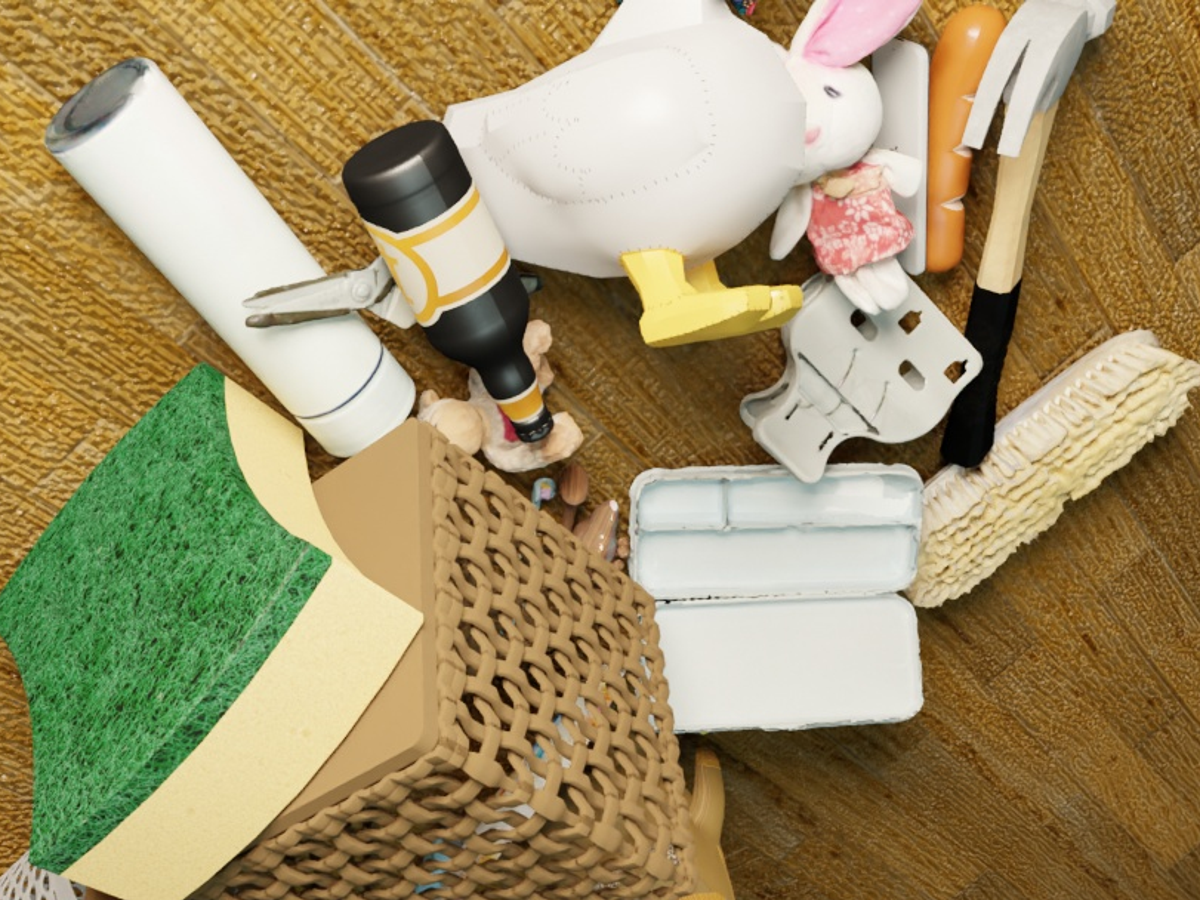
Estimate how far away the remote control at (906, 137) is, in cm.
82.8
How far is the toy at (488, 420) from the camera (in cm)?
81.7
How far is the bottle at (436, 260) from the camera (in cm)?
71.8
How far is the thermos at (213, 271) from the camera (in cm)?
71.2
